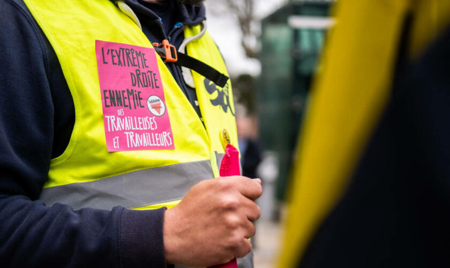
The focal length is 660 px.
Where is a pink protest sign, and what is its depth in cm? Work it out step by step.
Pixel: (132, 98)
Endpoints: (118, 43), (145, 149)
Size in the image = sqrt((145 - 118)^2 + (149 - 43)^2) = 109 px
Real size: about 14.1 cm
Distance = focal length * real size / size in the image = 660 * 14.1 / 109 = 85.4 cm
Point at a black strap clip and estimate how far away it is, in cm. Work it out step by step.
Pixel: (189, 62)
Endpoints: (153, 44), (226, 81)
Size in the image = sqrt((226 - 153)^2 + (81 - 44)^2) = 82 px
Real size: about 11.8 cm
Distance = focal length * real size / size in the image = 660 * 11.8 / 82 = 95.0 cm
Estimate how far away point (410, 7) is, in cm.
55.0
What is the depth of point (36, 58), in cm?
77.6
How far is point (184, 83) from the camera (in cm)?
92.8
